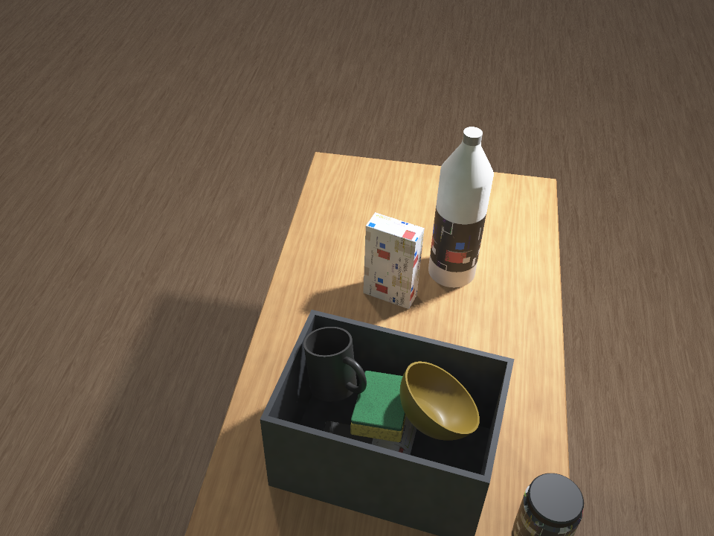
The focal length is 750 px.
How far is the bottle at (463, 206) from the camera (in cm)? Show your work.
True size ~ 8.5 cm
Edge pixels: (436, 202), (486, 211)
Size in pixels = sqrt((486 - 436)**2 + (211 - 202)**2) = 51 px
Distance from the camera = focal length * true size / size in pixels = 750 * 8.5 / 51 = 125.0 cm
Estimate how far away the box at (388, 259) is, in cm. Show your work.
True size ~ 9.7 cm
Edge pixels: (364, 257), (419, 263)
Size in pixels = sqrt((419 - 364)**2 + (263 - 257)**2) = 55 px
Distance from the camera = focal length * true size / size in pixels = 750 * 9.7 / 55 = 132.3 cm
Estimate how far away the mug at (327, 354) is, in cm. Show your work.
True size ~ 10.5 cm
Edge pixels: (318, 328), (343, 398)
Size in pixels = sqrt((343 - 318)**2 + (398 - 328)**2) = 74 px
Distance from the camera = focal length * true size / size in pixels = 750 * 10.5 / 74 = 106.4 cm
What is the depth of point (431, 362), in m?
1.093
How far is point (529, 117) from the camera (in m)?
3.149
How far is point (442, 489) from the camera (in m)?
0.952
